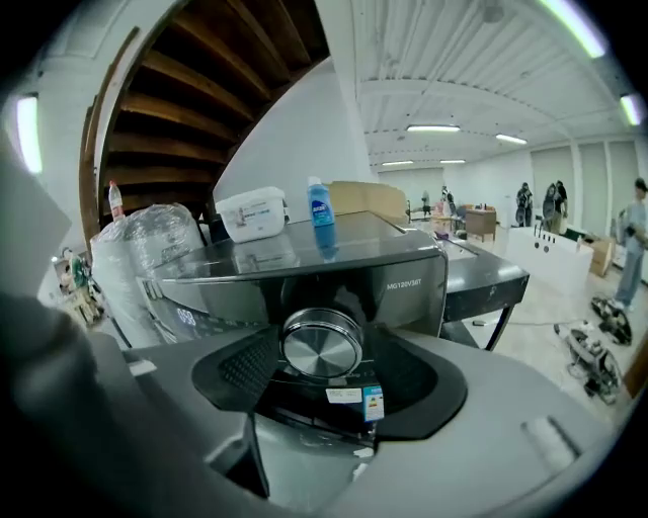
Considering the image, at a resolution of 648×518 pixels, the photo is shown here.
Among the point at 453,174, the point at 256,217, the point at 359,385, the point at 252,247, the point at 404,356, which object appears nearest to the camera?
the point at 404,356

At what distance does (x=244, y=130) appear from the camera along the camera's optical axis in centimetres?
124.3

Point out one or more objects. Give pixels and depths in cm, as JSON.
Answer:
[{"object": "blue bottle", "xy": [321, 202], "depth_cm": 33.0}, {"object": "white tub", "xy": [252, 214], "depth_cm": 31.4}]

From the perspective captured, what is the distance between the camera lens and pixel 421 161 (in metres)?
3.924

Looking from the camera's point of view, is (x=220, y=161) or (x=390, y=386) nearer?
(x=390, y=386)

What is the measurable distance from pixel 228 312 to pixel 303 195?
1505 millimetres

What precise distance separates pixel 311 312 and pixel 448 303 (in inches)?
23.75

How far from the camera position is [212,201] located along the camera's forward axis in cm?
165.8

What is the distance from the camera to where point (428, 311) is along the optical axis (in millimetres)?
101

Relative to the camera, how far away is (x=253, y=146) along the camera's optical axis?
1342 mm

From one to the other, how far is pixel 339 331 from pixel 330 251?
5.8cm

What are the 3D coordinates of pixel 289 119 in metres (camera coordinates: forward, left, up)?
(1.224, 0.358, 1.347)

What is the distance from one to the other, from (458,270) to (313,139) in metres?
1.581

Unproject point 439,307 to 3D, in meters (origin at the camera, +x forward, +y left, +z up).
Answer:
(0.099, -0.090, -0.042)

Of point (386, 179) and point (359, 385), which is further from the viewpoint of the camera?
point (386, 179)

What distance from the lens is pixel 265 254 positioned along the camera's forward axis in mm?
141

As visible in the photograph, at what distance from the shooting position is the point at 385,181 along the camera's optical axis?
4.605m

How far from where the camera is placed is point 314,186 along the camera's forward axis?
12.71 inches
